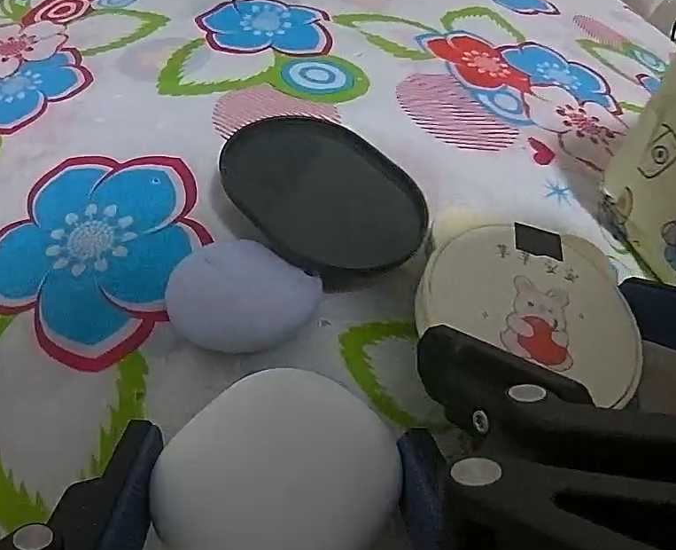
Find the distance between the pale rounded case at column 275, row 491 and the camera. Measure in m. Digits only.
0.10
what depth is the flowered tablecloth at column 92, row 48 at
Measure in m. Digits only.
0.25
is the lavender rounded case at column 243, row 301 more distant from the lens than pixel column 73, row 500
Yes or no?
yes
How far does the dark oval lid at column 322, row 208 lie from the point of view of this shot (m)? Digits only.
0.17
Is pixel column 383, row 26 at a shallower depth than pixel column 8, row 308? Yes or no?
no
